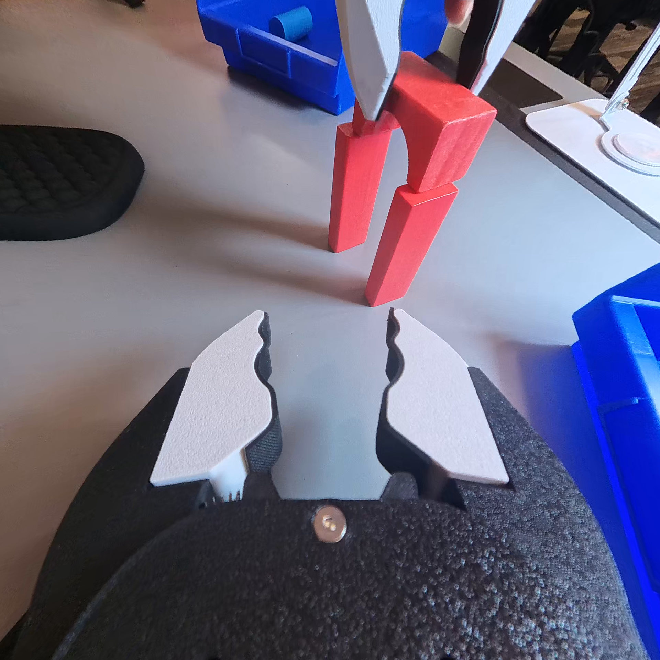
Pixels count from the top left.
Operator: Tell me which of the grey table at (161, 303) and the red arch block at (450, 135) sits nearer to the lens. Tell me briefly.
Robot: The red arch block is nearer the lens.
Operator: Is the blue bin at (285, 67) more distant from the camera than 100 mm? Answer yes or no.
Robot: yes
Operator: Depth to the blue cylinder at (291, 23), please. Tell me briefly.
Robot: I'd estimate 380 mm.
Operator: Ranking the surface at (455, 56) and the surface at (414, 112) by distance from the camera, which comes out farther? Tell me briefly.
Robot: My answer is the surface at (455, 56).
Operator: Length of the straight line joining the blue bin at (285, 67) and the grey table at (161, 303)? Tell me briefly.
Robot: Around 296 mm.
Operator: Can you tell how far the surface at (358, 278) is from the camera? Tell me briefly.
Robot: 221 mm or so.
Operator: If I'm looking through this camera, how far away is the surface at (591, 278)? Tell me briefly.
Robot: About 235 mm.
